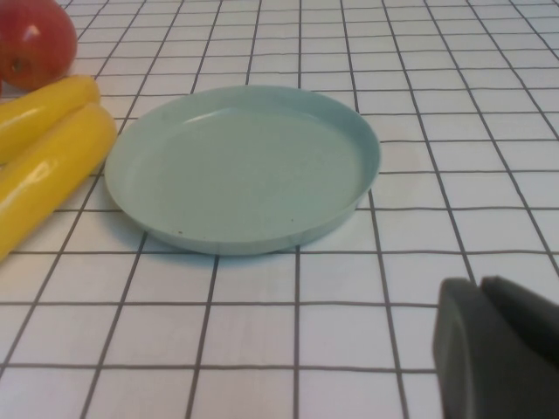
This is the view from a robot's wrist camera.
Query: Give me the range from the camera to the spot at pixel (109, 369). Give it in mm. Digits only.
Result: 272
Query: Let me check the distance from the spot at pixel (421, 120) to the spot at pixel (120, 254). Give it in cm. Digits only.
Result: 26.5
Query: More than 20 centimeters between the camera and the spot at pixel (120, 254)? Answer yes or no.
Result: yes
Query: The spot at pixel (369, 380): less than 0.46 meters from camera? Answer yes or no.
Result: yes
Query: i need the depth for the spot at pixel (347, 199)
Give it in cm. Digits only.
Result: 35.9
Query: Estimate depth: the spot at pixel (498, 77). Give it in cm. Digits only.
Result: 49.2
